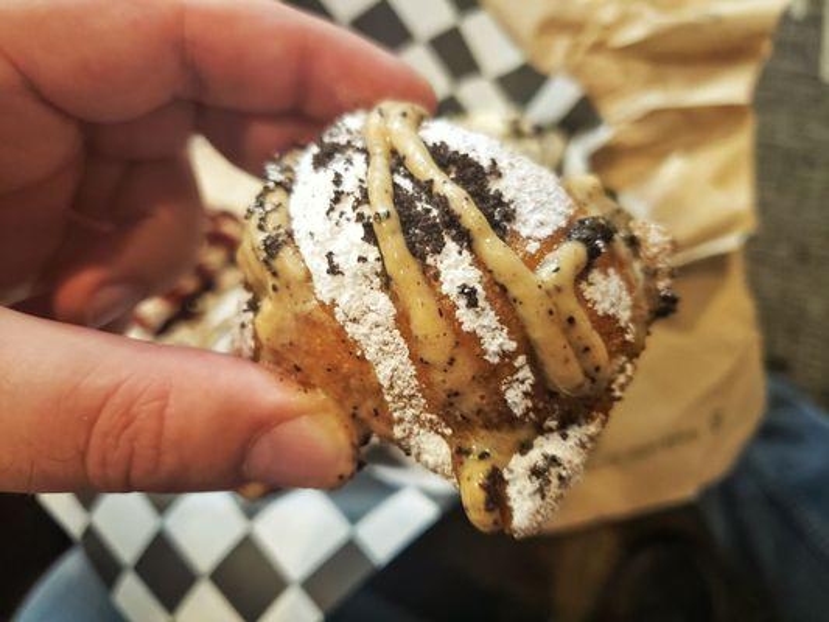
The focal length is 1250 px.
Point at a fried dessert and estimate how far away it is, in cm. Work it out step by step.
Position in the image: (453, 300)
Edge pixels: (269, 170), (605, 412)
Apparent size = √((605 − 269)² + (412 − 170)²) = 414 px
Real size ≈ 6.3 cm
Depth = focal length × real size / apparent size = 1250 × 6.3 / 414 = 19.0 cm
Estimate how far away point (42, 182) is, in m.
0.25
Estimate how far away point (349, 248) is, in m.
0.19
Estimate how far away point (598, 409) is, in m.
0.20
